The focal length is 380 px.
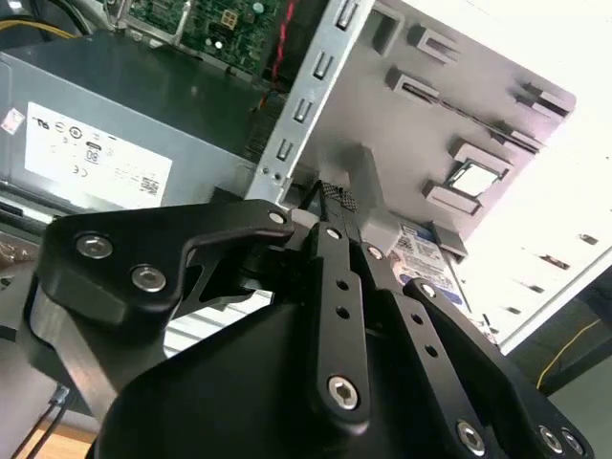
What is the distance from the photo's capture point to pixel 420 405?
0.072 metres

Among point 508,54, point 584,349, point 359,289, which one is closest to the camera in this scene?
point 359,289

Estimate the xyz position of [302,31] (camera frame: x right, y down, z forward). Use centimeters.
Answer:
(-0.1, -8.8, 17.0)

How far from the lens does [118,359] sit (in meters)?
0.067

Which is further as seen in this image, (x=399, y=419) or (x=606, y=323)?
(x=606, y=323)

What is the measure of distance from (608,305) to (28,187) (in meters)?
1.785

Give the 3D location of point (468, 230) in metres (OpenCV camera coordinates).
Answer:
(0.175, 0.003, 0.403)

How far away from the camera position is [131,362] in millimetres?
67

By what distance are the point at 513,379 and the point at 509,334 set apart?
1.538 ft

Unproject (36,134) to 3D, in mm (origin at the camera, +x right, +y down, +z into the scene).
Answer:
(-146, -51, 205)

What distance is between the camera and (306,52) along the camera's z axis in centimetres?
17.4

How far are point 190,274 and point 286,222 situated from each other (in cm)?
3.7

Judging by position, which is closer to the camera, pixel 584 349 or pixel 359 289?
pixel 359 289

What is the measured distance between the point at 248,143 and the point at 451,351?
0.536 ft

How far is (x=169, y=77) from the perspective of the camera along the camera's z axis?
0.253m

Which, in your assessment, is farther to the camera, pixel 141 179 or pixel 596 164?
pixel 596 164

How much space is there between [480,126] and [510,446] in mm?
318

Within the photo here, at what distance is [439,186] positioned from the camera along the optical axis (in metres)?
0.366

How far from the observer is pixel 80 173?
0.217 meters

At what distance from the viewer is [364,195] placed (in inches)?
11.50

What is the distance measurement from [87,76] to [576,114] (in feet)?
1.287

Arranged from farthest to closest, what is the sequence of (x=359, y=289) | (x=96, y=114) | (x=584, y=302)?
(x=584, y=302) → (x=96, y=114) → (x=359, y=289)

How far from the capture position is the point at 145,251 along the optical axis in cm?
7.8
